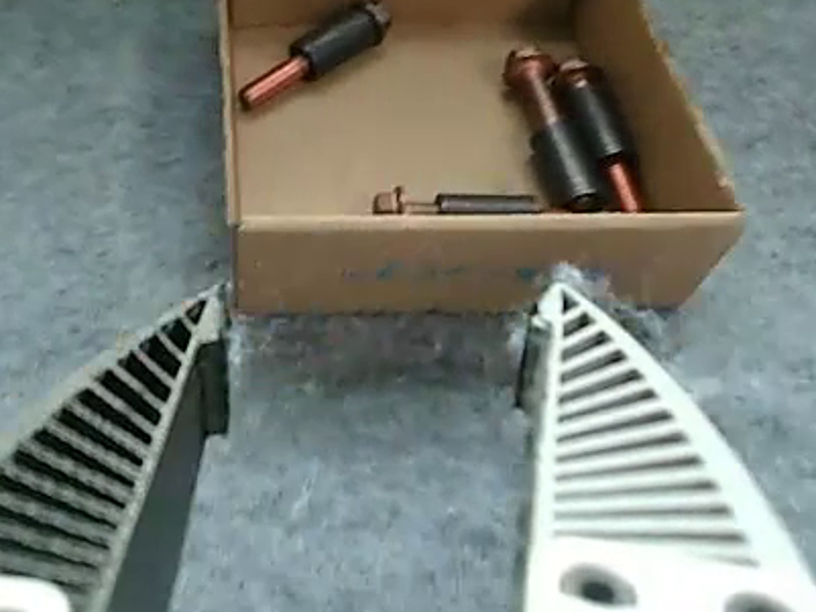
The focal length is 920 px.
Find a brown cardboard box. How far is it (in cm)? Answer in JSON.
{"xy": [416, 114], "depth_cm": 36.2}
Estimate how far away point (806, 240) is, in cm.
32.7
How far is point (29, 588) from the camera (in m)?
0.075
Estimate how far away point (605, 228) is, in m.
0.266
